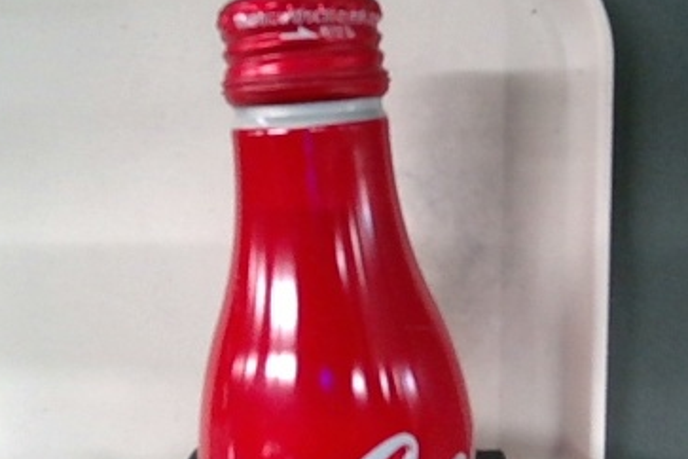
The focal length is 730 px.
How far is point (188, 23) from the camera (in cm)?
19.7
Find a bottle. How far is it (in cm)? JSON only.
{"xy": [336, 431], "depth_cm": 11.5}
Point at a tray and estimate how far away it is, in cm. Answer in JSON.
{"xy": [4, 186], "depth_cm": 20.9}
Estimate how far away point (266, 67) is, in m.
0.115
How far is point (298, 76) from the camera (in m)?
0.115
